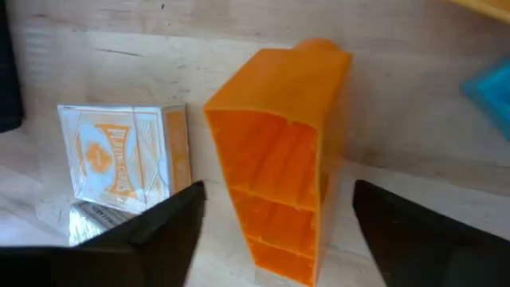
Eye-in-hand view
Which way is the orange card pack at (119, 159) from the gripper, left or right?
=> The orange card pack at (119, 159)? left.
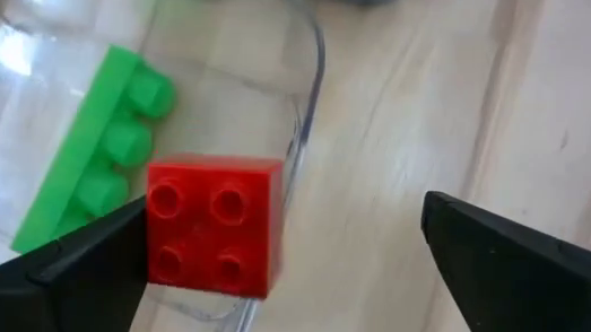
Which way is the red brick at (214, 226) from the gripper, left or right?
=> The red brick at (214, 226)? left.
